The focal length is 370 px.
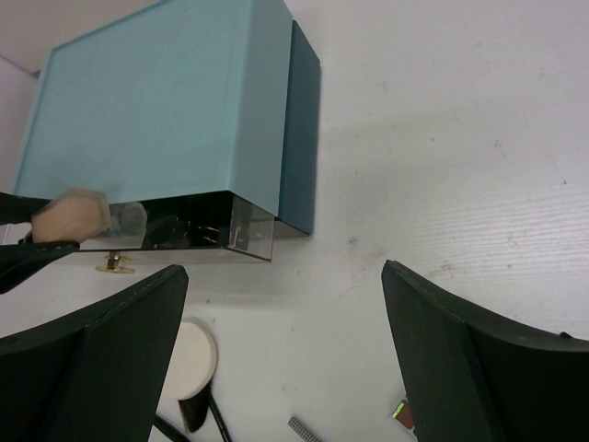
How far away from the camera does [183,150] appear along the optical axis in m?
0.311

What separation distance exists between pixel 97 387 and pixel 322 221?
1.128 feet

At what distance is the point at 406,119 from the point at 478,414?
0.374 m

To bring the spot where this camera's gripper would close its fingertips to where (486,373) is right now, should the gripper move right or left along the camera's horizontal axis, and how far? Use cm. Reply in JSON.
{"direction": "right", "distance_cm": 4.1}

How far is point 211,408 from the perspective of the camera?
16.26 inches

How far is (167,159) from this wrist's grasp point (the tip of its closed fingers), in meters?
0.214

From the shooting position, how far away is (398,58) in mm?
427

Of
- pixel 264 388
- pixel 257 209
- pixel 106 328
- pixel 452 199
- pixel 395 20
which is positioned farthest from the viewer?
pixel 395 20

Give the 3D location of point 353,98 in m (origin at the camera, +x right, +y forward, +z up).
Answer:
(0.070, 0.439, 0.151)

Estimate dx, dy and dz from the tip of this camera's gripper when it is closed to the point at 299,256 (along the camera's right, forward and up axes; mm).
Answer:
(9, 268, -18)

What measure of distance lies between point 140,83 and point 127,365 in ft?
1.125

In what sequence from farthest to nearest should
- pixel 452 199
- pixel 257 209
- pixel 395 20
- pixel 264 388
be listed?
1. pixel 395 20
2. pixel 264 388
3. pixel 452 199
4. pixel 257 209

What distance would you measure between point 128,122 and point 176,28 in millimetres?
106

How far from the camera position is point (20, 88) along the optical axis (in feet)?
2.741

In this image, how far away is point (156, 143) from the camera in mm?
330

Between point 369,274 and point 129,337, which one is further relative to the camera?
point 369,274

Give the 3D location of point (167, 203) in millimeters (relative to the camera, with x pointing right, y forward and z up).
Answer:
(-120, 337, 19)

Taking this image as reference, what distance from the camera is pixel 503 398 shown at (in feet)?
0.206

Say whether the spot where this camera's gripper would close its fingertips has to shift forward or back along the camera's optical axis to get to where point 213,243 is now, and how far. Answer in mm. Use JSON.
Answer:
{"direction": "forward", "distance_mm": 179}

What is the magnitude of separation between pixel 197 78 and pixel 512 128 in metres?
0.304

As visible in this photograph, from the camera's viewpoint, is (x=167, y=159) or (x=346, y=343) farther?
(x=346, y=343)

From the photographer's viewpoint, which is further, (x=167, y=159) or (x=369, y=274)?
(x=369, y=274)

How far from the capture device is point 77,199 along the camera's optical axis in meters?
0.298

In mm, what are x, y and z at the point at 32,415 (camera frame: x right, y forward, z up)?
(-47, 64, -34)

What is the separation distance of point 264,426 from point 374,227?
241 millimetres

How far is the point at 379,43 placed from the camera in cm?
44.4

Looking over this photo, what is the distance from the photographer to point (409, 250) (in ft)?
1.196
